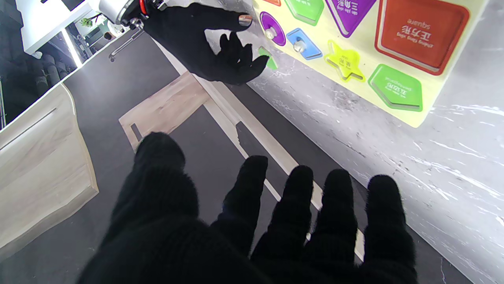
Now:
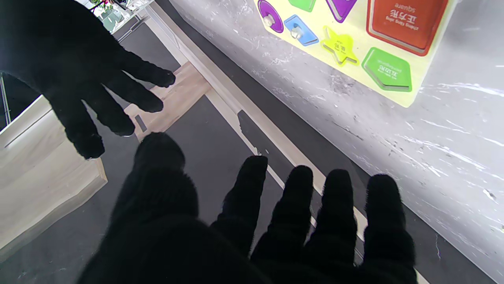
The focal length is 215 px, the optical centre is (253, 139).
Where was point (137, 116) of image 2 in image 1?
[133, 124]
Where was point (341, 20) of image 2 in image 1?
[347, 35]
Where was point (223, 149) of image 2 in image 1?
[220, 161]
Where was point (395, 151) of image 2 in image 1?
[400, 171]
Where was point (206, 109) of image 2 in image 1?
[203, 119]
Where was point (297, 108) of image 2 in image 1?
[297, 122]
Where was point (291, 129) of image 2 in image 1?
[290, 143]
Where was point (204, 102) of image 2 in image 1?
[202, 113]
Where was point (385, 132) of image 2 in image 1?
[389, 151]
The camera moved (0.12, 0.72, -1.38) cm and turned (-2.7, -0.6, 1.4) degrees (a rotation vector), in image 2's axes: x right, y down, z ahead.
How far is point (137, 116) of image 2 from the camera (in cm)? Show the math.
Same point in image 1: (133, 124)
Lens distortion: small
Corrected for the turn = (133, 124) rotated by (2.7, 0.6, -1.4) degrees = (135, 117)
Parallax in x = 135 - 137 = -2 px, too small to triangulate
Depth ≈ 80.0 cm
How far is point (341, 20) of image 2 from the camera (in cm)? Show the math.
Same point in image 1: (347, 35)
Lens distortion: small
Corrected for the turn = (347, 35) rotated by (2.7, 0.6, -1.4) degrees = (349, 19)
Parallax in x = 349 - 341 = 8 px, too small to triangulate
Depth ≈ 18.9 cm
